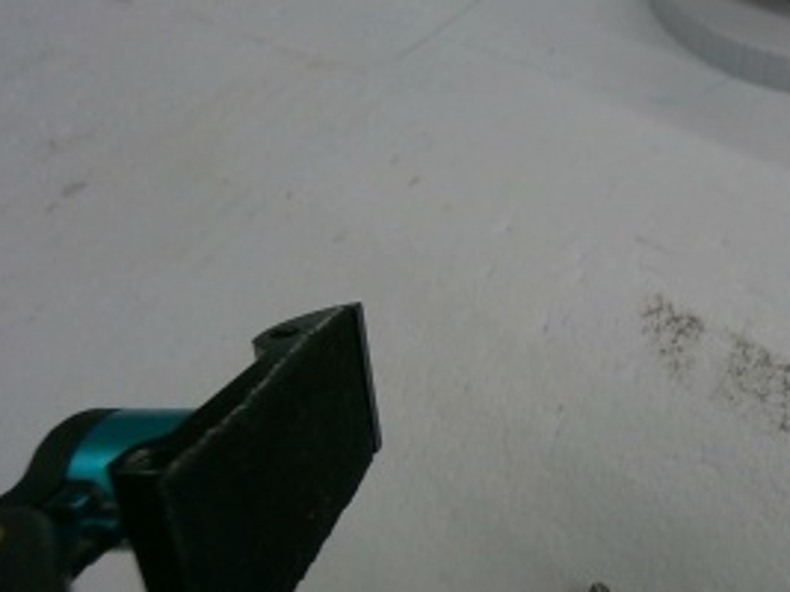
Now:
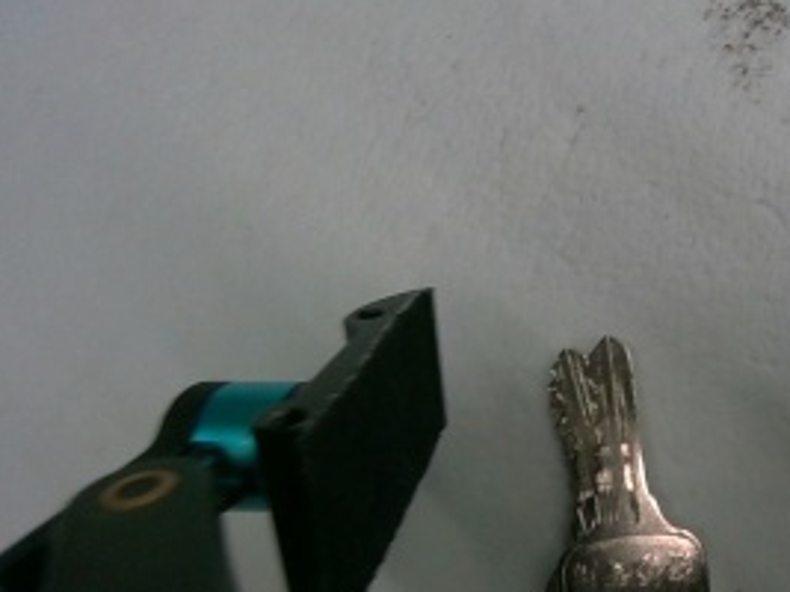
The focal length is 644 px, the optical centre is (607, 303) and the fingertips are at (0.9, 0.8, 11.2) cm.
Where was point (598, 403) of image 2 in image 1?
out of view
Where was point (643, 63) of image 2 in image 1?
[603, 369]
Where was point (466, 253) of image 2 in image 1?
[481, 529]
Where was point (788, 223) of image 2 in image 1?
[725, 475]
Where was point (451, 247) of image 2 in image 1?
[469, 525]
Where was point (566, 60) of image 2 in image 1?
[548, 374]
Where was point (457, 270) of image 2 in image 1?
[475, 545]
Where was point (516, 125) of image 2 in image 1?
[514, 426]
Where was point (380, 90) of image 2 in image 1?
[412, 410]
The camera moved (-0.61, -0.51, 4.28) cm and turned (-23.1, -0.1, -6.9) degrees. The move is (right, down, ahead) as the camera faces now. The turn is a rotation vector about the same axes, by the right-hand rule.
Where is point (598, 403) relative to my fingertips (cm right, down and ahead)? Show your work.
Match in image 1: out of view, so can't triangulate
Depth ≈ 11.1 cm
Right of the camera = (x − centre x) × depth ÷ focal length = (598 − 607) × 11.1 ÷ 644 = -0.2 cm
Down from the camera = (y − centre y) × depth ÷ focal length = (403 − 303) × 11.1 ÷ 644 = 1.7 cm
From the fingertips = (right, down, depth) − fingertips = (-0.2, 1.7, 11.1) − (0.9, 0.8, 11.2) = (-1.1, 0.9, -0.1) cm
If I closed now, would that point be between the fingertips? yes
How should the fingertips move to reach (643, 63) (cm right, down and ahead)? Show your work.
Match in image 1: (603, 369)
Lens distortion: small
Without the rotation = (603, 369) rotated by (23.1, 0.1, 6.9) degrees = (612, 103)
Shift in y = 103 − 63 = 40 px
Pixels from centre = 103 − 303 = -200 px
Depth = (focal length × move down − pixels from centre × move ahead) ÷ shift = (644 × (-0.51) − (-200) × 4.28) ÷ 40 = (-328.44 − (-856)) ÷ 40 = 527.56 ÷ 40 = 13.2 cm
Right of the camera = (x − centre x) × depth ÷ focal length = (643 − 607) × 13.2 ÷ 644 = 0.7 cm
Down from the camera = (y − centre y) × depth ÷ focal length = (63 − 303) × 13.2 ÷ 644 = -4.9 cm
From the fingertips = (right, down, depth) − fingertips = (0.7, -4.9, 13.2) − (0.9, 0.8, 11.2) = (-0.2, -5.7, 2.0) cm
If I closed now, would that point be between the fingertips? no
